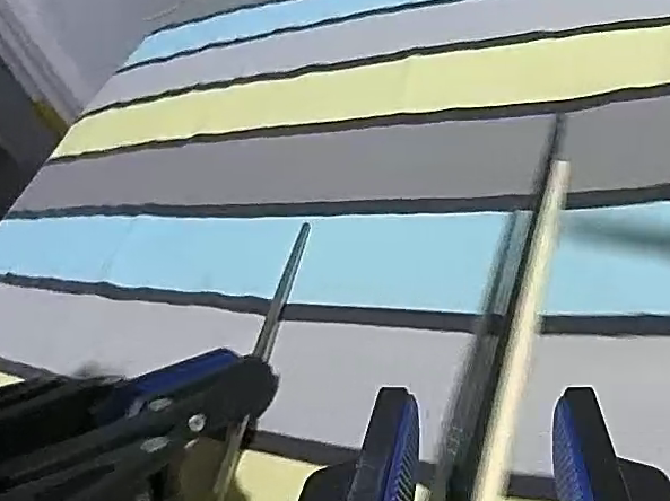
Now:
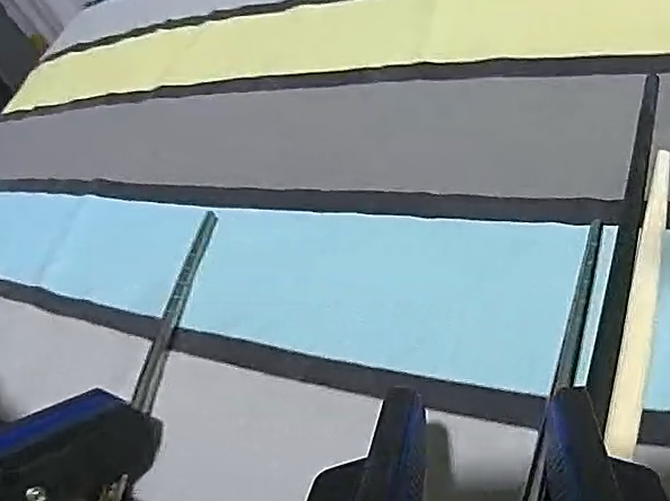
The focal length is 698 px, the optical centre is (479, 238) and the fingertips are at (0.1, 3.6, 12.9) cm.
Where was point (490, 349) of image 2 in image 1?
[441, 288]
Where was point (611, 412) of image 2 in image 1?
[518, 318]
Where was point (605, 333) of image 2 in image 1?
[516, 274]
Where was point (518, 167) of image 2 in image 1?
[463, 178]
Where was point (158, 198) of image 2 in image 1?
[203, 214]
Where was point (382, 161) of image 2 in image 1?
[371, 180]
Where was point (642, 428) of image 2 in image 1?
[538, 327]
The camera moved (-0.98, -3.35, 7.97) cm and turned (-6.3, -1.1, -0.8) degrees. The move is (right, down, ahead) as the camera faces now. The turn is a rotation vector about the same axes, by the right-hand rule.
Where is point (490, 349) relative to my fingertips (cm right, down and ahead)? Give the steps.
Match in image 1: (441, 288)
Lens distortion: small
Corrected for the turn = (441, 288) rotated by (6.3, 1.1, 0.8) degrees = (454, 211)
Parallax in y = 211 - 349 = -138 px
Pixels from centre = 211 - 238 = -27 px
Depth = (focal length * move down - pixels from centre * move ahead) / parallax = (698 * (-3.35) - (-27) * 7.97) / (-138) = (-2338.3 - (-215.19)) / (-138) = -2123.11 / (-138) = 15.4 cm
Right of the camera = (x - centre x) * depth / focal length = (490 - 479) * 15.4 / 698 = 0.2 cm
Down from the camera = (y - centre y) * depth / focal length = (349 - 238) * 15.4 / 698 = 2.4 cm
Offset = (right, down, depth) - fingertips = (0.2, 2.4, 15.4) - (0.1, 3.6, 12.9) = (0.1, -1.2, 2.5) cm
Between the fingers? no
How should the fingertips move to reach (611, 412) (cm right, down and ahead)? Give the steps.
Match in image 1: (518, 318)
Lens distortion: small
Corrected for the turn = (518, 318) rotated by (6.3, 1.1, 0.8) degrees = (531, 242)
Parallax in y = 242 - 412 = -170 px
Pixels from centre = 242 - 238 = 4 px
Depth = (focal length * move down - pixels from centre * move ahead) / parallax = (698 * (-3.35) - 4 * 7.97) / (-170) = (-2338.3 - 31.88) / (-170) = -2370.18 / (-170) = 13.9 cm
Right of the camera ≈ 2.7 cm
Down from the camera ≈ 3.6 cm
Offset = (right, down, depth) - fingertips = (2.7, 3.6, 13.9) - (0.1, 3.6, 12.9) = (2.6, 0.0, 1.0) cm
Between the fingers? maybe
